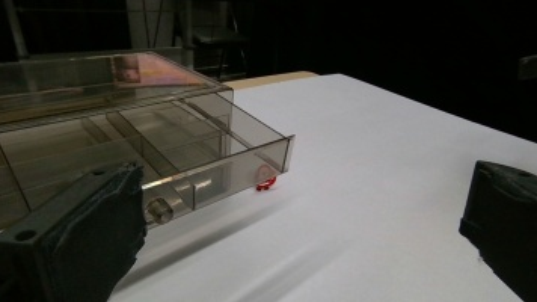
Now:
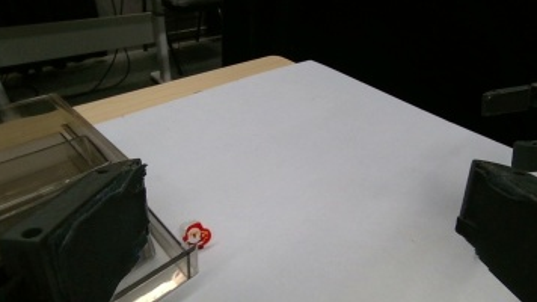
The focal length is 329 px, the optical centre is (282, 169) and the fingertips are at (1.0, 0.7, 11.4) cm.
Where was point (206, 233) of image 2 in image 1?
[271, 177]
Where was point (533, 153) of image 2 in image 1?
out of view
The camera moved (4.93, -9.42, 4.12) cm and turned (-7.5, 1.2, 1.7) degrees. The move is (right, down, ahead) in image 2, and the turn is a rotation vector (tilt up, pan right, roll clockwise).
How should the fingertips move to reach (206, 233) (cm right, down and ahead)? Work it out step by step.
In image 1: (271, 177)
Lens distortion: small
Without the rotation = (271, 177) rotated by (7.5, -1.2, -1.7) degrees = (264, 134)
Shift in y = 134 - 233 = -99 px
Pixels from centre = 134 - 169 = -35 px
Depth = (focal length * move down - pixels from centre * move ahead) / shift = (329 * (-9.42) - (-35) * 4.12) / (-99) = (-3099.18 - (-144.2)) / (-99) = -2954.98 / (-99) = 29.8 cm
Right of the camera = (x - centre x) * depth / focal length = (206 - 282) * 29.8 / 329 = -6.9 cm
Down from the camera = (y - centre y) * depth / focal length = (233 - 169) * 29.8 / 329 = 5.8 cm
Offset = (right, down, depth) - fingertips = (-6.9, 5.8, 29.8) - (1.0, 0.7, 11.4) = (-7.9, 5.1, 18.4) cm
Would closing now pinch that exact spot? no
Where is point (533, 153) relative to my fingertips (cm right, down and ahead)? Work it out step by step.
In image 1: out of view, so can't triangulate
Estimated depth ≈ 23.5 cm
Right of the camera ≈ 18.2 cm
Down from the camera ≈ -1.2 cm
Offset = (right, down, depth) - fingertips = (18.2, -1.2, 23.5) - (1.0, 0.7, 11.4) = (17.2, -1.9, 12.1) cm
Would closing now pinch that exact spot? no
